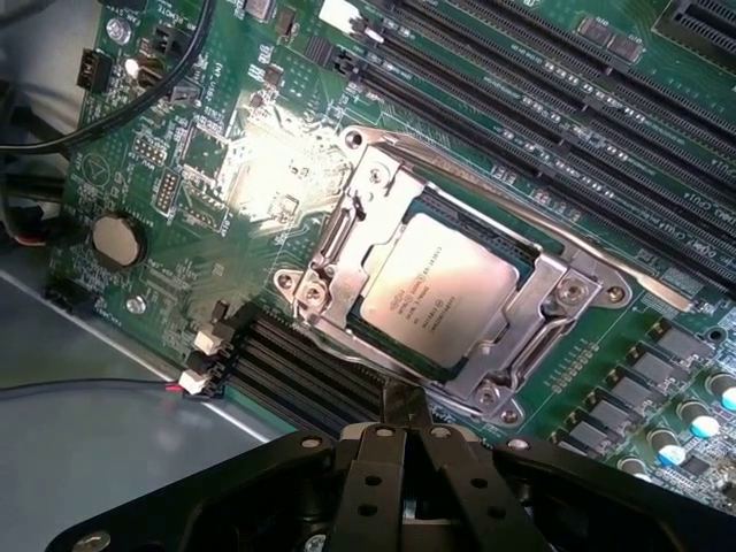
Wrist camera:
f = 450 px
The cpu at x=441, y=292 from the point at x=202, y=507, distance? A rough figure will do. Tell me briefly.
Estimated: 92 millimeters.
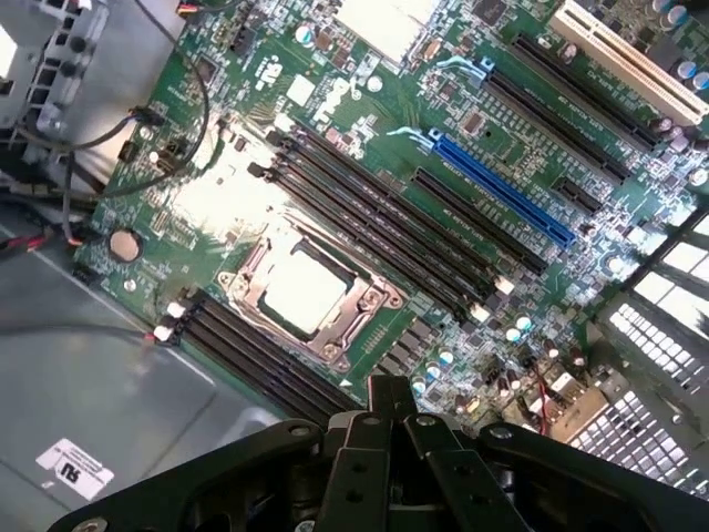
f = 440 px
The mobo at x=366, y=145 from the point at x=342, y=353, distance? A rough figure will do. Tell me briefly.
Estimated: 128 millimeters.
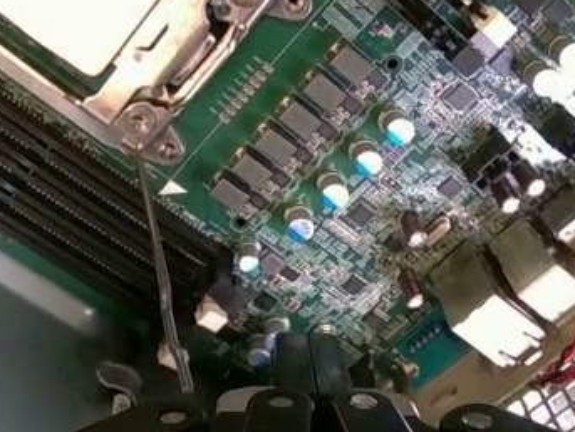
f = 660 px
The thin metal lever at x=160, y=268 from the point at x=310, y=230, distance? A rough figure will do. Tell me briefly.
Estimated: 46 millimeters.
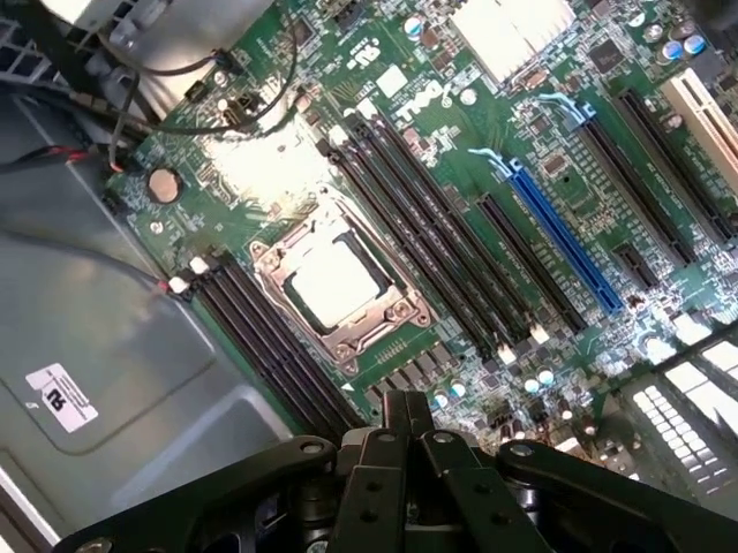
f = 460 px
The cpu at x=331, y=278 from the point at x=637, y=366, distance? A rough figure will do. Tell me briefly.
Estimated: 178 millimeters.
